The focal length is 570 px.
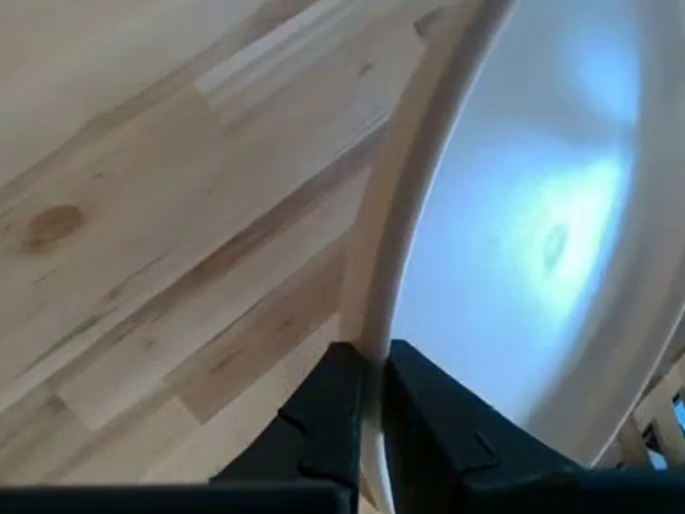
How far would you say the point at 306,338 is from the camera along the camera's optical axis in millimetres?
385

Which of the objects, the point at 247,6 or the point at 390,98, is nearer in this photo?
the point at 247,6

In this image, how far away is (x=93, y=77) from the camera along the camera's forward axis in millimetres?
293

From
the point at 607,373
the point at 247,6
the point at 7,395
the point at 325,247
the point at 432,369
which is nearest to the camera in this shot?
the point at 432,369

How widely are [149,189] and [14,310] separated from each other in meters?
0.10

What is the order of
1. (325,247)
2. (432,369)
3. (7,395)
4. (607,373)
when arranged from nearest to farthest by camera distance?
(432,369) < (607,373) < (7,395) < (325,247)

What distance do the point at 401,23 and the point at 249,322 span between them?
22.2cm

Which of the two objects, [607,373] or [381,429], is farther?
[607,373]

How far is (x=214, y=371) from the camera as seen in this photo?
13.96 inches

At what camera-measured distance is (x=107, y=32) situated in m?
0.29

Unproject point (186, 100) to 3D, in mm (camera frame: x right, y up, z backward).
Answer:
(-89, 89, -320)

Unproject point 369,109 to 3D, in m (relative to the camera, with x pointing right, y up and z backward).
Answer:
(0.018, 0.098, -0.382)

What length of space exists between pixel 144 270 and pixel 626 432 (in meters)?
0.28

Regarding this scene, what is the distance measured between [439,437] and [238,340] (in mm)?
303

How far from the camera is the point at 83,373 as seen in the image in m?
0.31

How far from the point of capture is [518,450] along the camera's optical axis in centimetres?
6.6

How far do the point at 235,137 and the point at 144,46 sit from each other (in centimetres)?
6.9

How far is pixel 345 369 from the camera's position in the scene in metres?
0.09

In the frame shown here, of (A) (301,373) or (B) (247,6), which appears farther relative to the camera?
(A) (301,373)

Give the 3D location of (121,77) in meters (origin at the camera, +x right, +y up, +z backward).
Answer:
(-0.119, 0.096, -0.300)

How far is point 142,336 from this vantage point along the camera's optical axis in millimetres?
328

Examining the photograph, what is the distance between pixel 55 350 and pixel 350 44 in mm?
257

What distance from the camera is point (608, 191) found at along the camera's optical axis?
190 mm
